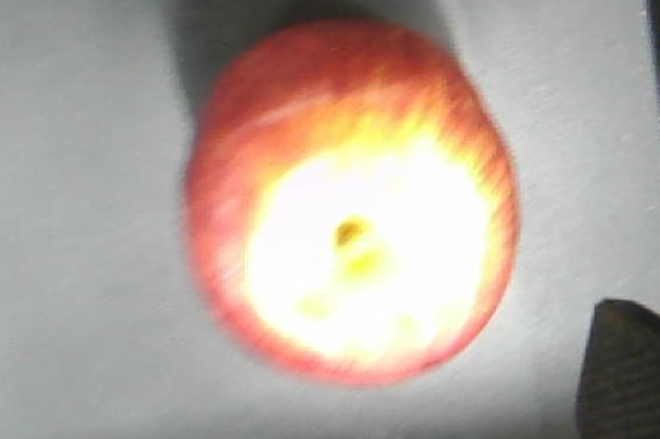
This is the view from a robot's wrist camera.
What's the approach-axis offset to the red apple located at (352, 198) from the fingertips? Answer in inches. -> 1.9 inches.
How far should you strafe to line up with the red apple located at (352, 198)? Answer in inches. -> Right by 0.5 inches.
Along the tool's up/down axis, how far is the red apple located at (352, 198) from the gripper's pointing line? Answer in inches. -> Up by 0.1 inches.
